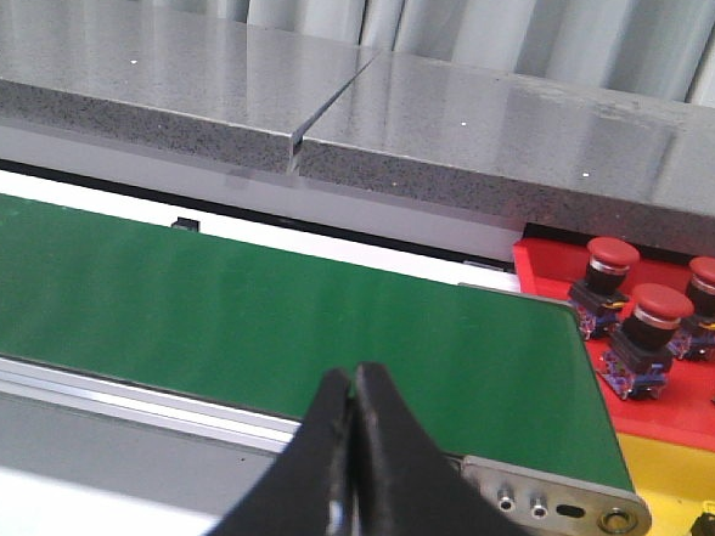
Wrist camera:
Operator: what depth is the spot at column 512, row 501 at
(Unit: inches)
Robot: Depth: 10.1 in.
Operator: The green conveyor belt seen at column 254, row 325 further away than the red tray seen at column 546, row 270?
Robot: nope
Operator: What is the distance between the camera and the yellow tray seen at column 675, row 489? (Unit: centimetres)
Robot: It's 34.7 cm away.
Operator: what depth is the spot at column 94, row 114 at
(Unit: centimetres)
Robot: Looks like 56.1 cm.
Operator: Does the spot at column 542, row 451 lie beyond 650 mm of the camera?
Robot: nope
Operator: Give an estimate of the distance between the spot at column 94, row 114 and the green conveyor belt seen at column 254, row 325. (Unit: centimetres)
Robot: About 35.4 cm, straight-line.
